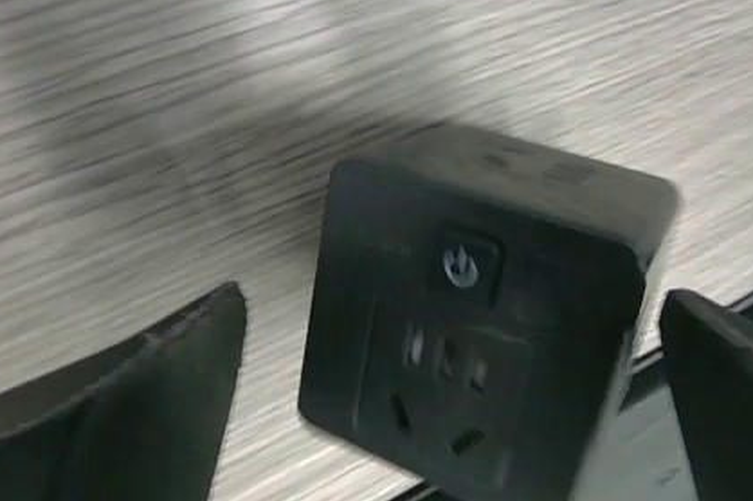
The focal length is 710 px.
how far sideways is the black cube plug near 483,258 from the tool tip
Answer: 0.005 meters right
